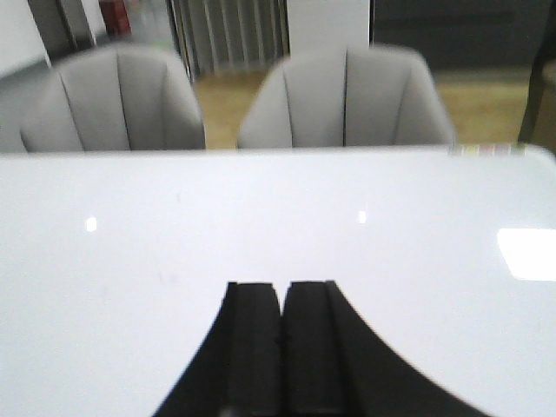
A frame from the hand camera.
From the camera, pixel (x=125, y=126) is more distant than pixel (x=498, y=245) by 0.651 meters.
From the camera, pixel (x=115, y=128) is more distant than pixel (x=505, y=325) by 0.753 meters.
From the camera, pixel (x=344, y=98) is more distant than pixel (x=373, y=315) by 0.513 meters.
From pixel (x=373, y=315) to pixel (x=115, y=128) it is 0.994 meters.
